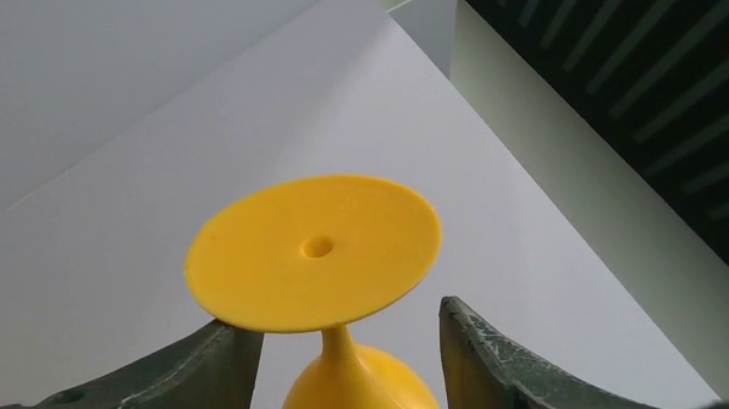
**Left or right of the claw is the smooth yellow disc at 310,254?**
From what I can see, left.

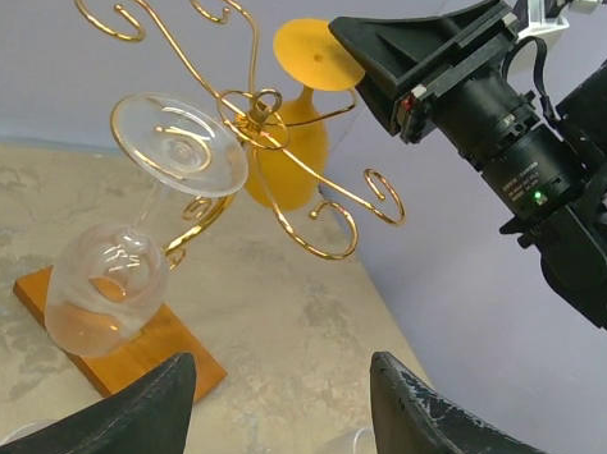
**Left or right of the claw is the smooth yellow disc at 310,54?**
From what I can see, right.

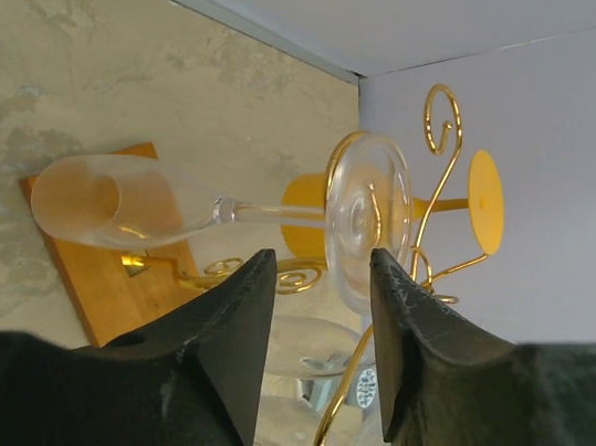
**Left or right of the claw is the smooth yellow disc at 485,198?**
From what I can see, right.

